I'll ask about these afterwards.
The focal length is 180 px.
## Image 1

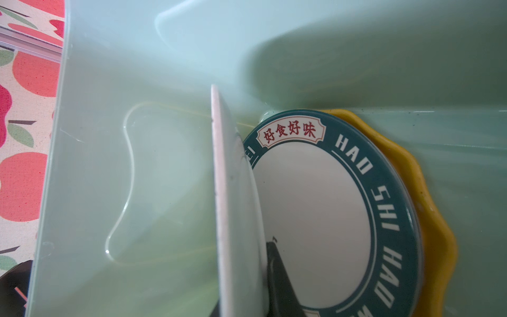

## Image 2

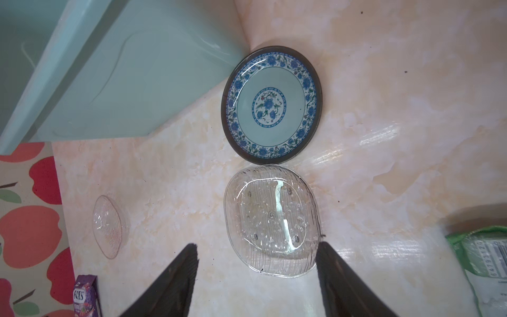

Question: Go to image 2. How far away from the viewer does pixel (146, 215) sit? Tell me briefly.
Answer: 41.0 centimetres or so.

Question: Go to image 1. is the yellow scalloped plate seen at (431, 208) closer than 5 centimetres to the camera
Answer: No

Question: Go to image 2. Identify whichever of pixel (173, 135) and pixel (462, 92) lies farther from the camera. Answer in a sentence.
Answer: Pixel (173, 135) is deeper.

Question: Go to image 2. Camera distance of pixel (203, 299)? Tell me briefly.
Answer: 33.7 centimetres from the camera.

